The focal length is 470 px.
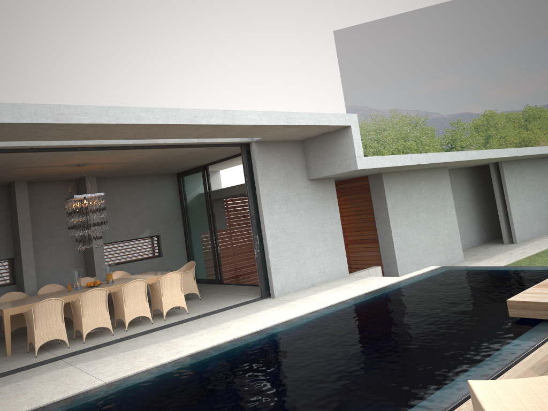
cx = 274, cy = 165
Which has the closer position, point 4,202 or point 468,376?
point 468,376

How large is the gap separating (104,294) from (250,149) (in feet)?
13.1

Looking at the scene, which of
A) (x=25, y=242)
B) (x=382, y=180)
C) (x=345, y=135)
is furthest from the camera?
(x=382, y=180)

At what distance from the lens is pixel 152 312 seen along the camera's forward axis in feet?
30.4

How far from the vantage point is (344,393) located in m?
4.41

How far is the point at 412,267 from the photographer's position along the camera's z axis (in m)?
12.7

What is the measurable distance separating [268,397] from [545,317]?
346 cm

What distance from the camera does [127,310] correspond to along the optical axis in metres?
8.49

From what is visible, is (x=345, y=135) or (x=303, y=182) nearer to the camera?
(x=345, y=135)

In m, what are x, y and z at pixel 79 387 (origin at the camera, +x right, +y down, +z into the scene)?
(-2.34, 2.67, 5.70)

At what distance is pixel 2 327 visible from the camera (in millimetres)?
9333

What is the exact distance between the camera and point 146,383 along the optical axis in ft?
18.1

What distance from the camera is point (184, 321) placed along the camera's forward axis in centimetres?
854

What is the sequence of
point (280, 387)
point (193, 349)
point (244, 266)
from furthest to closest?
point (244, 266) > point (193, 349) > point (280, 387)

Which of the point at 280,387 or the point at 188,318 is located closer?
the point at 280,387

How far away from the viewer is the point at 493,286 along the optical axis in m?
7.90

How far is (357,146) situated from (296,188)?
5.58ft

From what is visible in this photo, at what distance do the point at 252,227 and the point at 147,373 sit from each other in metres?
4.33

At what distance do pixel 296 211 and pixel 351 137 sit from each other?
6.73ft

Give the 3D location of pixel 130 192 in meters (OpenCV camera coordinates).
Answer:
(-3.98, 0.75, 13.11)

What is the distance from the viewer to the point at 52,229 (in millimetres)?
11684

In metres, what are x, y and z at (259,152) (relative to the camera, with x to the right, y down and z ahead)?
(-0.30, -0.29, 10.04)

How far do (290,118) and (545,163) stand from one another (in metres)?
15.5
